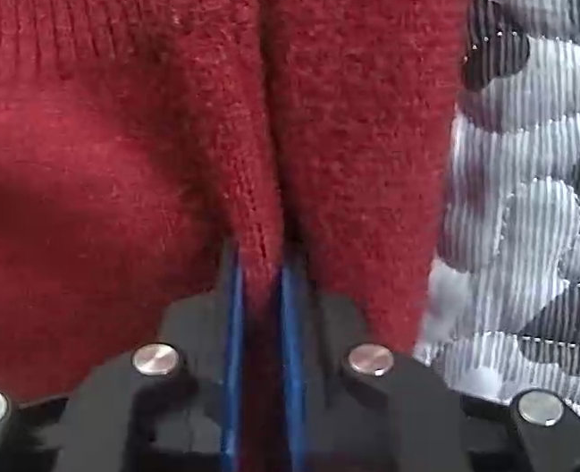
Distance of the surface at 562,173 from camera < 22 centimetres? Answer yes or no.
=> Yes.
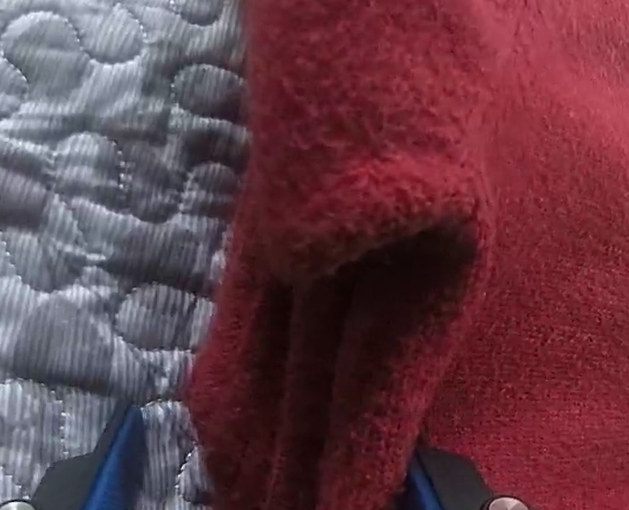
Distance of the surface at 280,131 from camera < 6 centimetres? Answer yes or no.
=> No.
